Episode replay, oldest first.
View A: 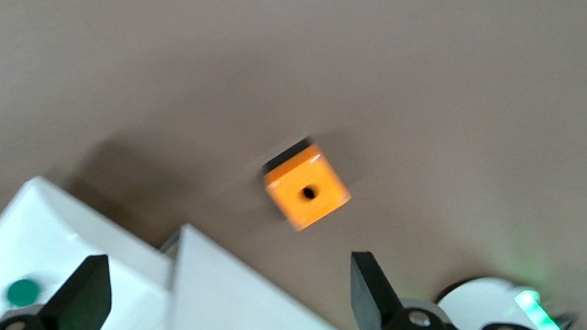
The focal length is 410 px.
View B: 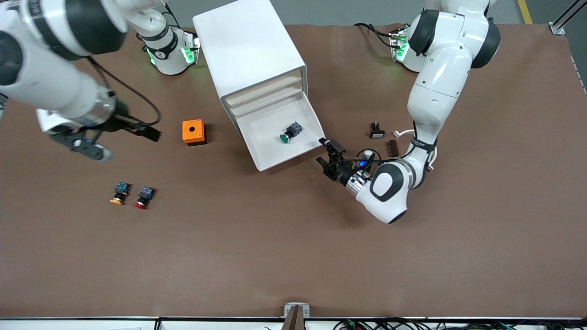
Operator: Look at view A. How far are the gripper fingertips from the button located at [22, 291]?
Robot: 43.3 cm
